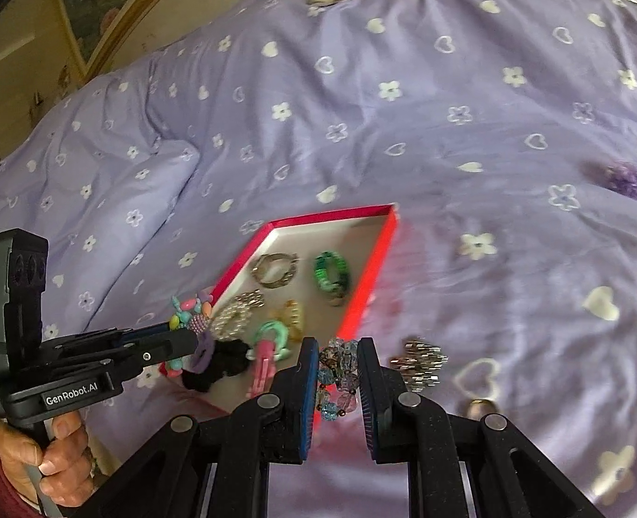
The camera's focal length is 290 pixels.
How far back from the lens is the surface at column 239, row 139? Reply in plain English.
Answer: The surface at column 239, row 139 appears at a camera distance of 65.1 cm.
Find the depth of the surface at column 184, row 288. Reply in plain English.
Answer: Measured from the camera, the surface at column 184, row 288 is 44.3 cm away.
How much further from the lens than the surface at column 348, row 227 is the surface at column 137, row 111? Reply in plain English.
Answer: The surface at column 137, row 111 is more remote from the camera than the surface at column 348, row 227 by 35.2 cm.
distance from the surface at column 270, row 349 to the surface at column 137, row 111? Reply in plain English.
Answer: The distance separating the surface at column 270, row 349 and the surface at column 137, row 111 is roughly 95.6 cm.
What's the spatial distance between the surface at column 184, row 288 and the surface at column 547, row 311? Reply in plain English.
Answer: The real-world distance between the surface at column 184, row 288 and the surface at column 547, row 311 is approximately 49.1 cm.
Does the surface at column 525, row 388 appear deeper in the image than the surface at column 547, row 311? Write 1 for yes and 0 for no.
Answer: 0
Quick one: depth of the surface at column 270, row 349? Reply in plain English.
Answer: The camera is separated from the surface at column 270, row 349 by 24.5 cm.
